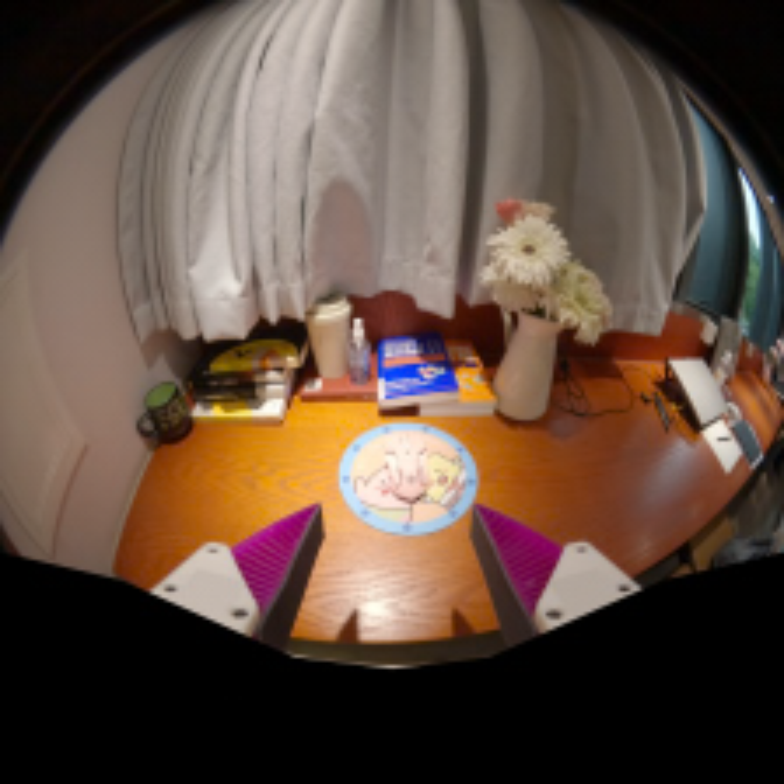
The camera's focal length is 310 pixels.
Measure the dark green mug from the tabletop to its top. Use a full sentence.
As it sits, the dark green mug is 3.9 in tall.
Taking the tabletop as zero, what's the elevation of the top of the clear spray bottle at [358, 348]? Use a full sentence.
The top of the clear spray bottle at [358, 348] is 6.1 in above the tabletop.
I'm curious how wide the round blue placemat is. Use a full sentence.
Measured across, the round blue placemat comes to 8.5 in.
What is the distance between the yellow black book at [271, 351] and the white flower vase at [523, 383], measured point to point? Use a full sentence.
Going straight from the yellow black book at [271, 351] to the white flower vase at [523, 383] covers 19.4 in.
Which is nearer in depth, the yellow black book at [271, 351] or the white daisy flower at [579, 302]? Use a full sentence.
Depth-wise, of the yellow black book at [271, 351] and the white daisy flower at [579, 302], the nearer is the white daisy flower.
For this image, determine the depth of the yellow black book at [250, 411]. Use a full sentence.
The distance from the camera to the yellow black book at [250, 411] comes out to 21.6 in.
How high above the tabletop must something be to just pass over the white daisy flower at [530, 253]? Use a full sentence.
Measured up from the tabletop, the highest point of the white daisy flower at [530, 253] is at 14.2 in.
